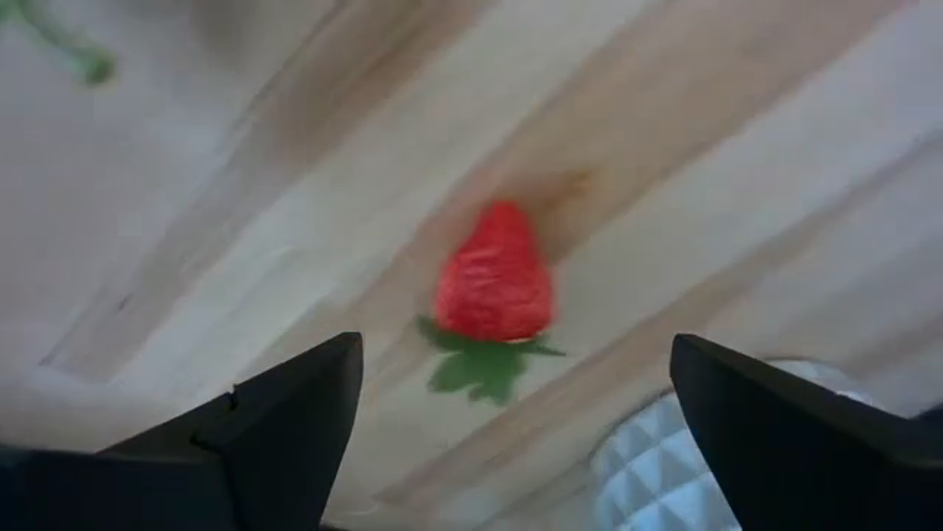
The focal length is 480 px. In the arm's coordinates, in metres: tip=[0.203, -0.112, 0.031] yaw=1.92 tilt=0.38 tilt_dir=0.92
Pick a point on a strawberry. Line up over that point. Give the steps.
Strawberry: pixel (497, 276)
Where the gripper would land: (511, 330)
Offset right in the picture ≈ -0.002 m
Offset up in the picture ≈ 0.011 m
Picture right, in the arm's axes = (cos(yaw), sin(yaw)) = (cos(1.92), sin(1.92)) = (-0.342, 0.940)
Picture up, in the arm's axes = (-sin(yaw), cos(yaw)) = (-0.940, -0.342)
Move = offset right × picture right + offset up × picture up = -0.002 × (-0.342, 0.940) + 0.011 × (-0.940, -0.342) = (-0.010, -0.006) m
New position = tip + move = (0.203, -0.112) + (-0.010, -0.006) = (0.193, -0.118) m
Distance to move = √((-0.010)² + (-0.006)²) = 0.012 m
Already lined up (within 0.02 m)? 0.012 < 0.02, so yes
